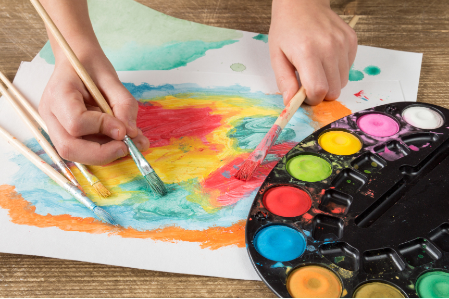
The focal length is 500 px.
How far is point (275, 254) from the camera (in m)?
0.33
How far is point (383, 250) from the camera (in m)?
0.33
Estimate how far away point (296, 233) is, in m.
0.34
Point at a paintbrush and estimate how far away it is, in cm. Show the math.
Pixel: (275, 131)
Opposite edges: (241, 178), (357, 15)
Span in the image = sqrt((357 - 241)**2 + (178 - 15)**2) = 200 px
Physical span ~ 16.0 cm
Depth = focal length * physical span / span in the image = 500 * 16.0 / 200 = 40.0 cm
